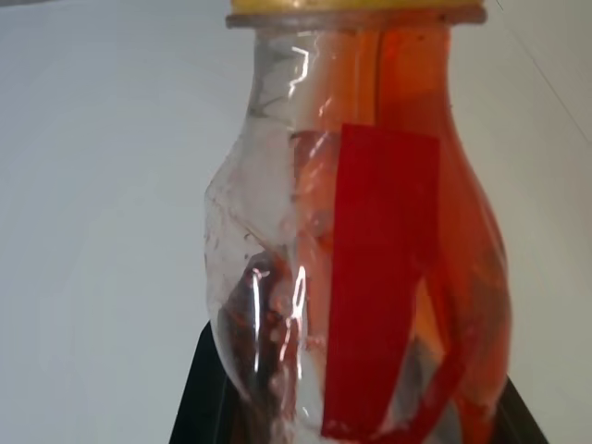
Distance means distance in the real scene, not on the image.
Distance (the spot at (202,392), the spot at (507,419)) ... 5 cm
lens-to-spot at (240,404) distance ... 6 cm
camera-to-spot at (507,419) distance ... 6 cm
the spot at (220,359) distance from viewpoint ... 6 cm
